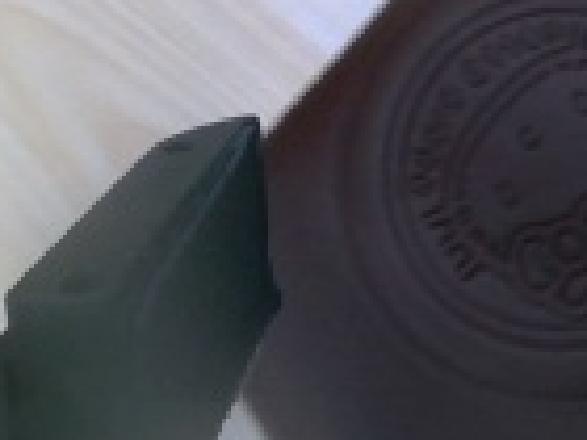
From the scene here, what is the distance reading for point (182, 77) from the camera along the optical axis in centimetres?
17.8

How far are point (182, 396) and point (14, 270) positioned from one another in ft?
0.375

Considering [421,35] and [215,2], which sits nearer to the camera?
[421,35]

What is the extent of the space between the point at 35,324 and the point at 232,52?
109 millimetres

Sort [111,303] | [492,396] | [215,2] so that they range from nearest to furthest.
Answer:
[111,303], [492,396], [215,2]

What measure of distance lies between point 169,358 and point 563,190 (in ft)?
0.206

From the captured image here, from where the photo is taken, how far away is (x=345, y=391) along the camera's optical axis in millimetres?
131

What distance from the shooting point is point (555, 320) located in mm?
117

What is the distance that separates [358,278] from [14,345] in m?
0.064

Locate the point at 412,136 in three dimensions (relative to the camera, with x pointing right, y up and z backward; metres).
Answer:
(0.017, 0.012, -0.130)

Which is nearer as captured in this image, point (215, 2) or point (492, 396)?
point (492, 396)

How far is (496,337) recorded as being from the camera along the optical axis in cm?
12.0

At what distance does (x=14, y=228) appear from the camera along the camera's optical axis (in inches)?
7.45

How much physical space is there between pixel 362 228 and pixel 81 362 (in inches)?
2.52

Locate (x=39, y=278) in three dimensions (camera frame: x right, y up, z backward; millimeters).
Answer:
(-18, -4, -75)

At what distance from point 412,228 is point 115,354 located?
0.063 m

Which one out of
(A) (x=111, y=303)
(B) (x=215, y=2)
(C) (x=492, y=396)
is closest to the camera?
(A) (x=111, y=303)

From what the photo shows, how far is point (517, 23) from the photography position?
0.125 metres

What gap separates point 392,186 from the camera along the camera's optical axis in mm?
130

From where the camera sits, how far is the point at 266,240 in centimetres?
10.1

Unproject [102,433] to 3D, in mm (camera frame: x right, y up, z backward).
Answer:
(-13, -15, -74)

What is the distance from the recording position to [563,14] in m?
0.122

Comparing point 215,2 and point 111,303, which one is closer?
point 111,303
